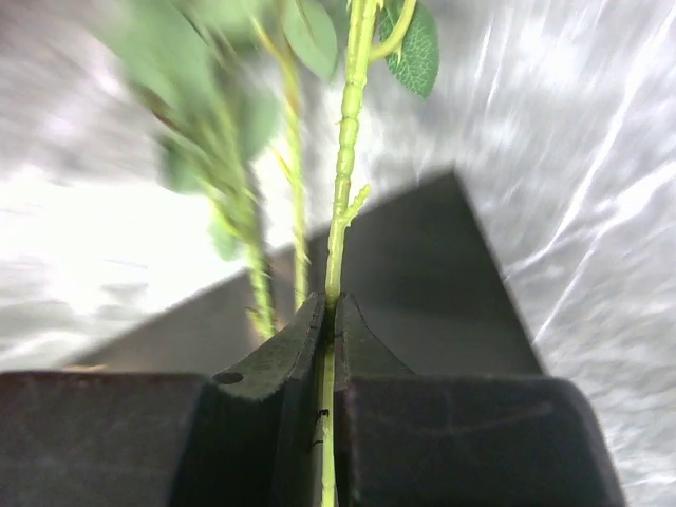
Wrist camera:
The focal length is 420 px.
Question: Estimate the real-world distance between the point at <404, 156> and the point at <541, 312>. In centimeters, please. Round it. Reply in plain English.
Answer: The actual distance between the point at <404, 156> and the point at <541, 312> is close to 11 centimeters.

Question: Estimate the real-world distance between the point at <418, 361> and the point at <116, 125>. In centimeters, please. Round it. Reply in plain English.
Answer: The actual distance between the point at <418, 361> and the point at <116, 125> is close to 19 centimeters.

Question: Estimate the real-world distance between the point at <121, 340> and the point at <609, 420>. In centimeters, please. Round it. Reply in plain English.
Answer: The actual distance between the point at <121, 340> and the point at <609, 420> is close to 26 centimeters.

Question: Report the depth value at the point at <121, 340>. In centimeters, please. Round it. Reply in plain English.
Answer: The point at <121, 340> lies at roughly 21 centimeters from the camera.

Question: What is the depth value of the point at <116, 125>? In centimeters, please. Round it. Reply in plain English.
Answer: Relative to the camera, the point at <116, 125> sits at a depth of 19 centimeters.

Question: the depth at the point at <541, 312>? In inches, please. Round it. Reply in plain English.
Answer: The point at <541, 312> appears at a camera distance of 8 inches.

